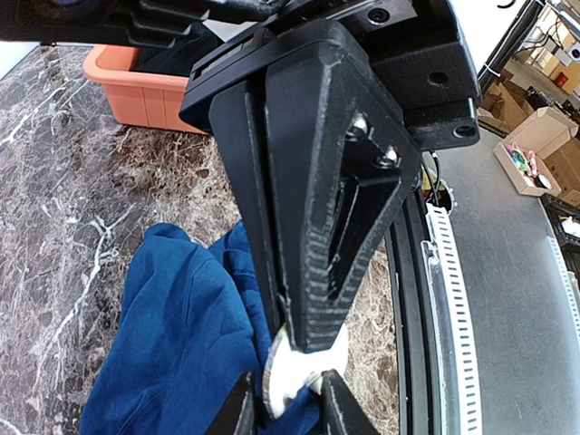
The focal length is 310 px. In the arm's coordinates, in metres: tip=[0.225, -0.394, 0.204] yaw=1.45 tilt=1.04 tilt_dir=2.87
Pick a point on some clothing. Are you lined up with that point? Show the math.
Clothing: pixel (172, 339)
Spot straight below the gripper: (289, 383)
Gap right in the picture ~ -0.057 m
Gap up in the picture ~ 0.040 m
Picture right, in the arm's axes = (cos(yaw), sin(yaw)) = (cos(1.45), sin(1.45)) = (0.121, 0.993)
Picture up, in the arm's axes = (-sin(yaw), cos(yaw)) = (-0.993, 0.121)
Move = gap right * picture right + gap up * picture up = -0.057 * (0.121, 0.993) + 0.040 * (-0.993, 0.121) = (-0.047, -0.052) m
Goal = tip + move = (0.225, -0.394) + (-0.047, -0.052) = (0.178, -0.446) m
Length of the move = sqrt((-0.047)**2 + (-0.052)**2) = 0.070 m
Lined up (within 0.02 m)? 0.070 >= 0.02, so no
